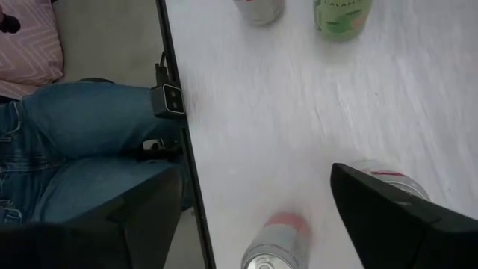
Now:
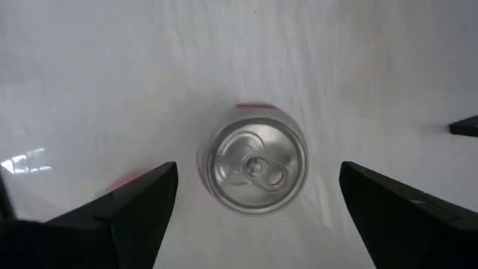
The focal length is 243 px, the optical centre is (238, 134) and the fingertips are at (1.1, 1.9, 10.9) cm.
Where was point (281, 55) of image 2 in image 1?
[401, 124]
